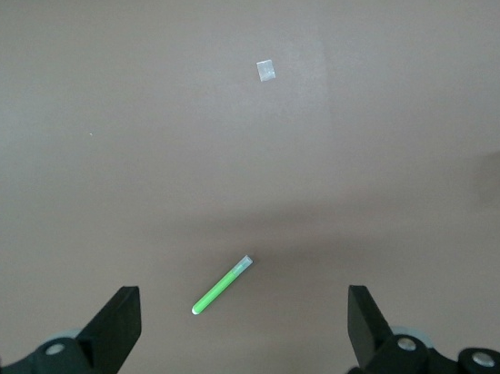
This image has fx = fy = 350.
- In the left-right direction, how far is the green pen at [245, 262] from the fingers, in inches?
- 1.0 inches to the left.
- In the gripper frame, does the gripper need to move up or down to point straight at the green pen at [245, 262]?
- Down.
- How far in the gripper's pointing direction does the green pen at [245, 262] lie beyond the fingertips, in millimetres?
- 394 millimetres.
